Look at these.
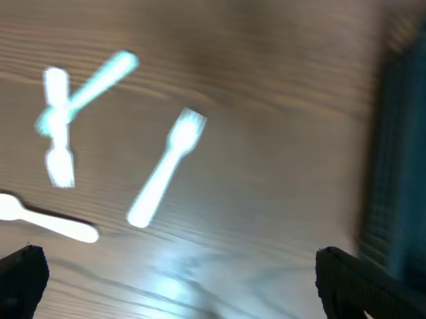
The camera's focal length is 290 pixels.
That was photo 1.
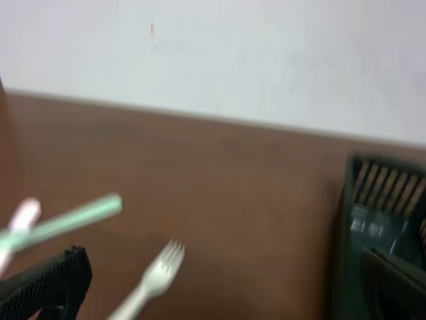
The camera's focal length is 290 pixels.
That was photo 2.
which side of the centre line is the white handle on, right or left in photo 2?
left
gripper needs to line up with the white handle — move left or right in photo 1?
left
